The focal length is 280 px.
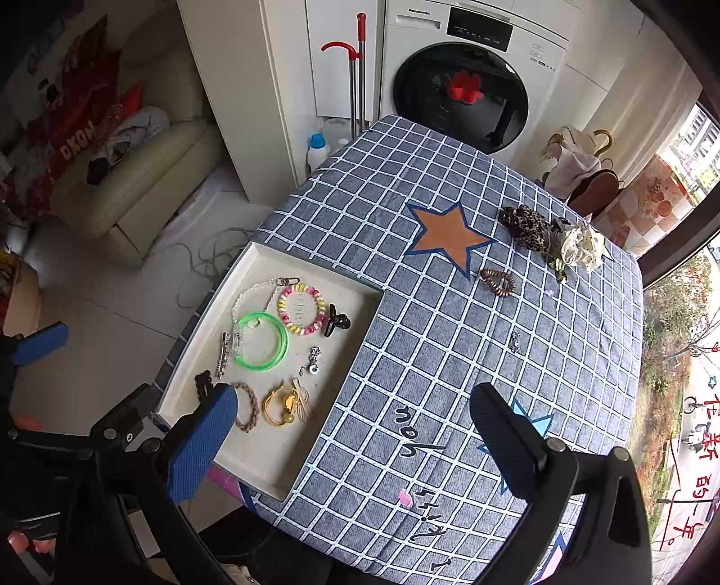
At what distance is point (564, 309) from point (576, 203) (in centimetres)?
57.5

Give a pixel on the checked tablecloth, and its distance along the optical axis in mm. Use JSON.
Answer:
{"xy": [405, 216], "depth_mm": 433}

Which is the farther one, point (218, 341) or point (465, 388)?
point (218, 341)

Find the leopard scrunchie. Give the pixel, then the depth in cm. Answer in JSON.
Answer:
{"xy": [528, 227], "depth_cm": 38.9}

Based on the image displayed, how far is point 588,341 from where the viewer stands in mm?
349

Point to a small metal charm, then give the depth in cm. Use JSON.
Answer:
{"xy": [515, 341], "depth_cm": 35.3}

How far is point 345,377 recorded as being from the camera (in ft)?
1.112

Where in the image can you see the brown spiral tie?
(497, 281)

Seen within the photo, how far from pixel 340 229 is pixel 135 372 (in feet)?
3.558

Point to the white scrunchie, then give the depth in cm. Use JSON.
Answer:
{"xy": [582, 243], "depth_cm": 35.1}

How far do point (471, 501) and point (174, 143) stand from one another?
4.161 feet

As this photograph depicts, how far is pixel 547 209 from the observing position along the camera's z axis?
454 mm

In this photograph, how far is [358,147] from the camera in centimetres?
50.0

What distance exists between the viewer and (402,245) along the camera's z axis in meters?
0.413

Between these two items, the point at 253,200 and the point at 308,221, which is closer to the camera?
the point at 308,221

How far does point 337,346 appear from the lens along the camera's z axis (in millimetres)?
354

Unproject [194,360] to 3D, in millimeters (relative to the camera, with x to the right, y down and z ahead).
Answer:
(-227, 76, 346)

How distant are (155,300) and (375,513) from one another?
1180 mm

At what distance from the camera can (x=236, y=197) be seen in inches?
46.35

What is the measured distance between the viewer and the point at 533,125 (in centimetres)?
69.4

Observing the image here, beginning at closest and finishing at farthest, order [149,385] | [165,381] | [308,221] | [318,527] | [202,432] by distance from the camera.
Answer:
[202,432] → [149,385] → [318,527] → [165,381] → [308,221]

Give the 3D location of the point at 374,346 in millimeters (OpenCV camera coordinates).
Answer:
(28, 51, 357)
